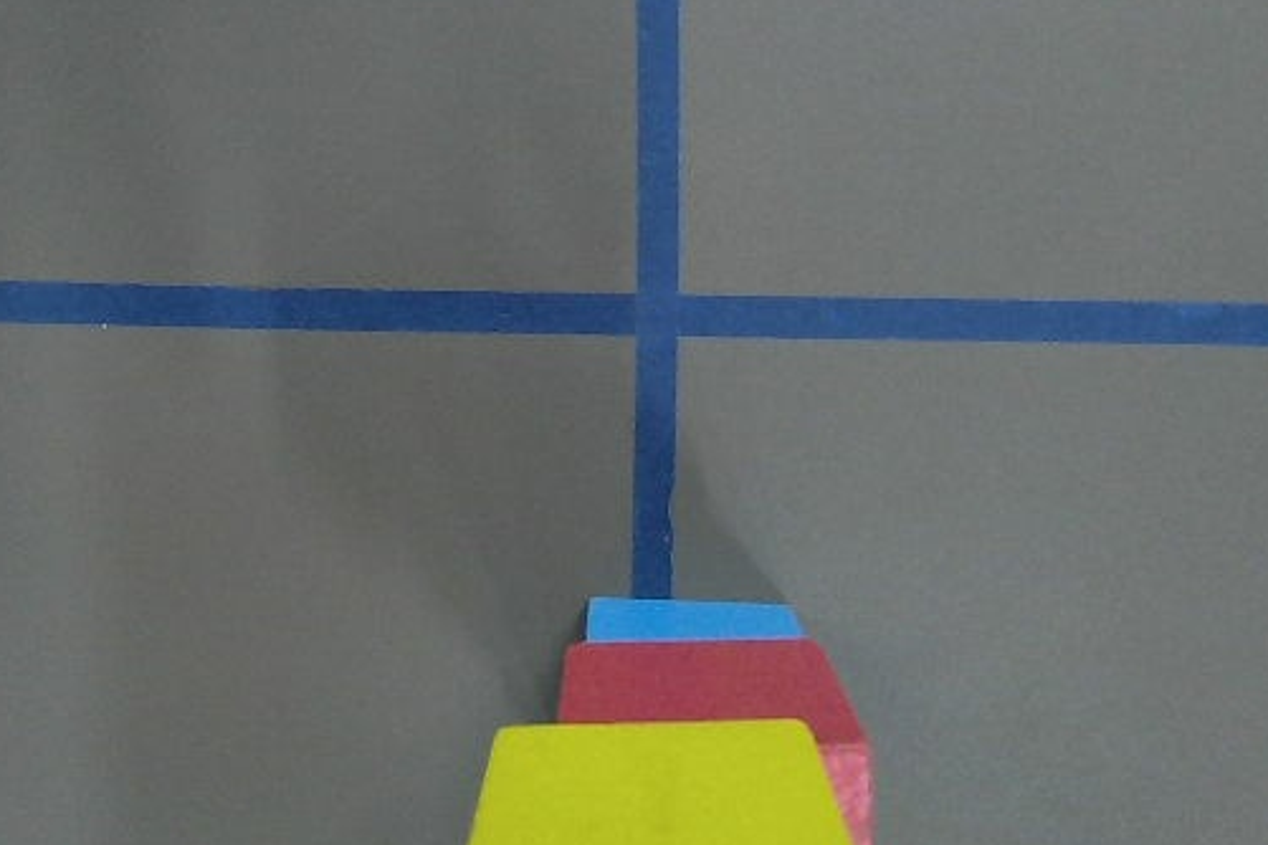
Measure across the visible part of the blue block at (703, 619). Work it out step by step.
True span ≈ 5.0 cm
Opposite edges: (588, 619), (798, 619)
Span in the image = 798 - 588 = 210 px
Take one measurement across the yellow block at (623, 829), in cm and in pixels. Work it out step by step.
True span ≈ 4.9 cm
Opposite edges: (474, 829), (844, 829)
Span in the image = 844 - 474 = 370 px
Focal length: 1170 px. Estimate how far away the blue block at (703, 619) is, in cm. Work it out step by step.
Depth = focal length × true span / span in the image = 1170 × 5.0 / 210 = 27.9 cm
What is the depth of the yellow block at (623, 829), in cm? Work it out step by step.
Depth = focal length × true span / span in the image = 1170 × 4.9 / 370 = 15.5 cm
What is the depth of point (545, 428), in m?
0.283
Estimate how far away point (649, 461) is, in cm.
28.4
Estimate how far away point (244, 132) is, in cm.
27.6
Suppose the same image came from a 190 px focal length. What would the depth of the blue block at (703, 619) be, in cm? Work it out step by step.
Depth = focal length × true span / span in the image = 190 × 5.0 / 210 = 4.5 cm
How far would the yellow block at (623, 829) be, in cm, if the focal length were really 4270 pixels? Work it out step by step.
Depth = focal length × true span / span in the image = 4270 × 4.9 / 370 = 56.5 cm
